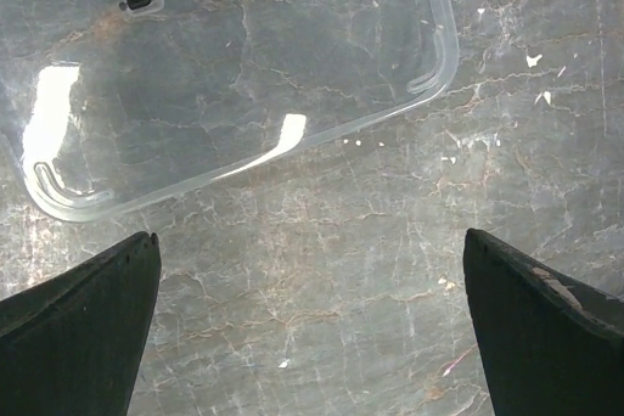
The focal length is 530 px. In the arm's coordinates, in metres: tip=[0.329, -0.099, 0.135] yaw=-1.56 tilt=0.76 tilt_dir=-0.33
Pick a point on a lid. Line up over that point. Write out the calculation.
Lid: at (173, 29)
Spot straight below the gripper: (237, 172)
Offset right in the picture ~ -0.028 m
Offset up in the picture ~ 0.069 m
Picture right, in the arm's axes = (cos(yaw), sin(yaw)) = (cos(-1.56), sin(-1.56)) = (0.011, -1.000)
Picture up, in the arm's axes = (-sin(yaw), cos(yaw)) = (1.000, 0.011)
Move = offset right * picture right + offset up * picture up = -0.028 * (0.011, -1.000) + 0.069 * (1.000, 0.011) = (0.069, 0.029) m
New position = tip + move = (0.329, -0.099) + (0.069, 0.029) = (0.398, -0.070) m
Distance to move = sqrt(0.069**2 + 0.029**2) = 0.075 m
Lined up before the move (within 0.02 m)? 0.075 >= 0.02, so no
